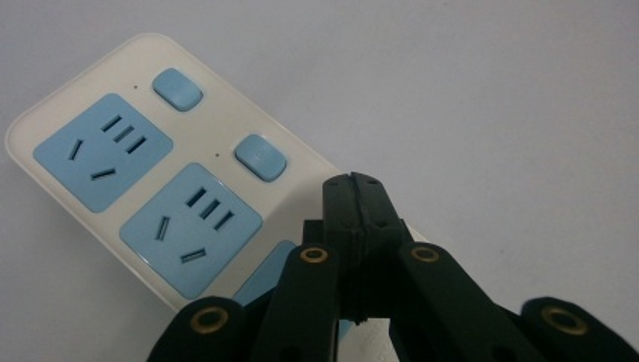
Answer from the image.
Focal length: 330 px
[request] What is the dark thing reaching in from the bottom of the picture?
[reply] It's a black gripper with jointed fingers and brass-coloured rings at its joints.
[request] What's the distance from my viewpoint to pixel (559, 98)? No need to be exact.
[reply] around 18 centimetres
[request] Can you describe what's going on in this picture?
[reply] A white power strip with light blue sockets and switches lies diagonally on a plain, pale surface. A black gripper reaches in from the bottom with its fingers together, hiding part of the strip. Nothing else is on the surface.
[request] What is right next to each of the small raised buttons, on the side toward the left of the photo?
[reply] a tiny dark dot
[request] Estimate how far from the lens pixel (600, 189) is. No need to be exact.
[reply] around 16 centimetres
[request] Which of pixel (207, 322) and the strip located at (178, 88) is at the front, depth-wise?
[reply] pixel (207, 322)
